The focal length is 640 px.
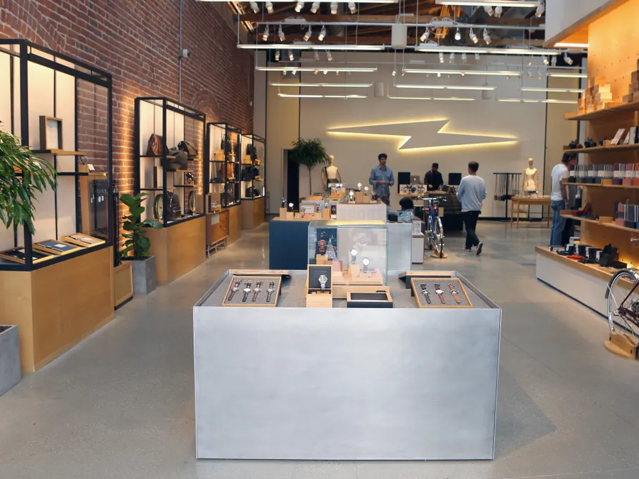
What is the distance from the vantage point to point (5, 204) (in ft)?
13.3

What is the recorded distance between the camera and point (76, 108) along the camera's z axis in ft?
19.6

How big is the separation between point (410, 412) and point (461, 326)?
0.51 meters

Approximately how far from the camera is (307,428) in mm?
3307

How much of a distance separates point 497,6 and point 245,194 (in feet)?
23.2

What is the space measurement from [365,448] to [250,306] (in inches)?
37.1

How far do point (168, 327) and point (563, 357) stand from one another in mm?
3573

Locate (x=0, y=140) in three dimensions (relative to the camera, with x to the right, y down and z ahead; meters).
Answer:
(-1.97, -0.61, 4.01)

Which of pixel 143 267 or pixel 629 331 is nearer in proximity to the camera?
pixel 629 331

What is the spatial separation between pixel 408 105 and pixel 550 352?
47.0ft

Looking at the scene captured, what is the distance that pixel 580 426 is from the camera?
3.83 meters

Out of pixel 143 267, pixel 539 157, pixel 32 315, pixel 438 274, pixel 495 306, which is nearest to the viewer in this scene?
pixel 495 306

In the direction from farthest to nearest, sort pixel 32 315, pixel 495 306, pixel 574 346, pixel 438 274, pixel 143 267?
pixel 143 267, pixel 574 346, pixel 32 315, pixel 438 274, pixel 495 306

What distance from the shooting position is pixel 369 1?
7.06 m

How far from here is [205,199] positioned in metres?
10.6

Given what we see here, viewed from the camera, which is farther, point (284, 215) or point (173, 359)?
point (284, 215)

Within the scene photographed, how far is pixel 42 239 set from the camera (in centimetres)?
547

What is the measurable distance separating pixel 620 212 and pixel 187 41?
7.37 meters

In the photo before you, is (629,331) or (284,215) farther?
(284,215)

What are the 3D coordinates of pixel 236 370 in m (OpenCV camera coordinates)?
(-0.42, 0.66, 3.26)

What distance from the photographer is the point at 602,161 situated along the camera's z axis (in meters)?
7.88

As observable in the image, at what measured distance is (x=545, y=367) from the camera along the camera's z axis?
16.4 feet

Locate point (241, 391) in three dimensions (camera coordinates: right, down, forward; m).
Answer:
(-0.39, 0.77, 3.27)
